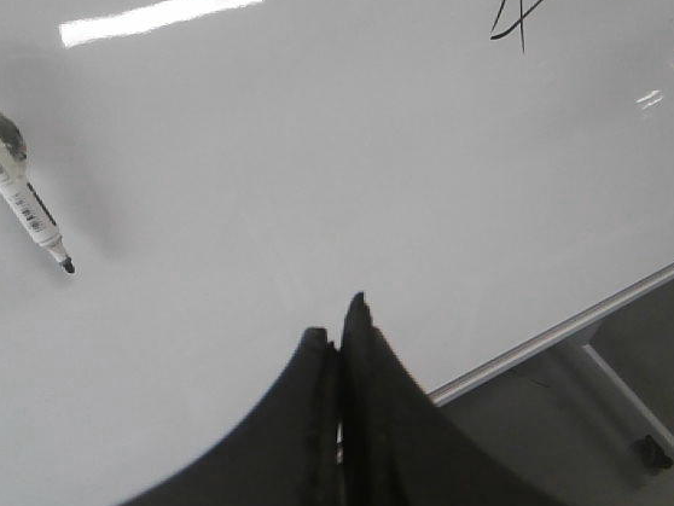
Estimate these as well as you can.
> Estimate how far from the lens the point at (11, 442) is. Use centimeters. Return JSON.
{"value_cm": 38.0}
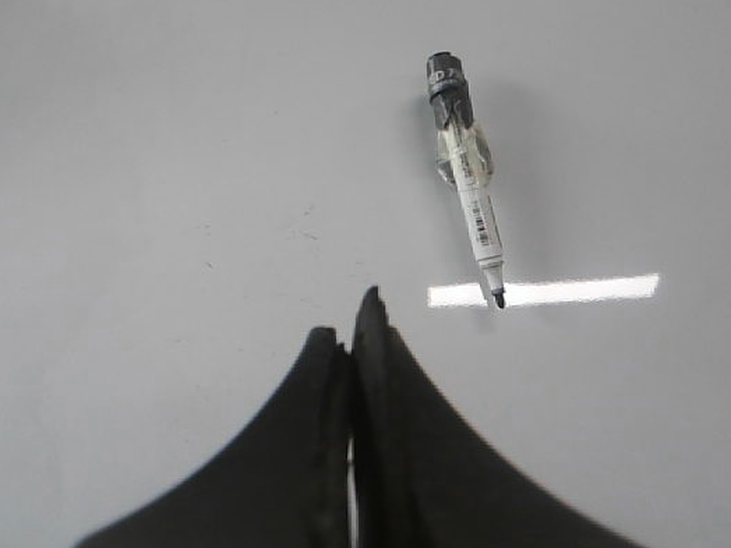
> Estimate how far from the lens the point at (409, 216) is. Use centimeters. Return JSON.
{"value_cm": 37.5}
